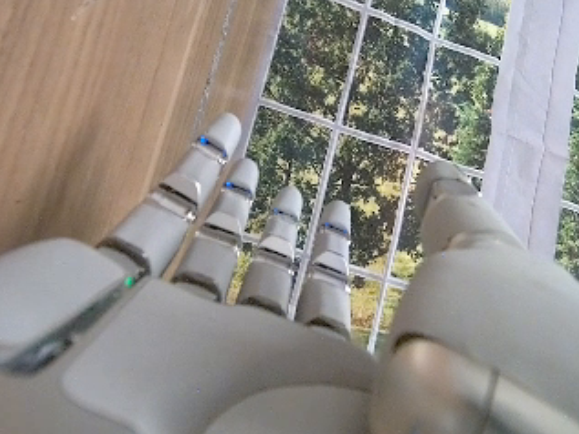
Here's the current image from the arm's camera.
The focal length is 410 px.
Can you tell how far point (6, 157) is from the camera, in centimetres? Close to 14.0 cm.
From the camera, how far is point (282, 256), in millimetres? I'd estimate 150 mm.
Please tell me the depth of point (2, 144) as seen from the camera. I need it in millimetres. Looks like 137 mm.
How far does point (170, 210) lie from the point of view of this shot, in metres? Somewhere near 0.117 m.
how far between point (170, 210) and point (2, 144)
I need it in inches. The distance is about 2.7 in.
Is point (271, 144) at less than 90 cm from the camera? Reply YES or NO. YES.
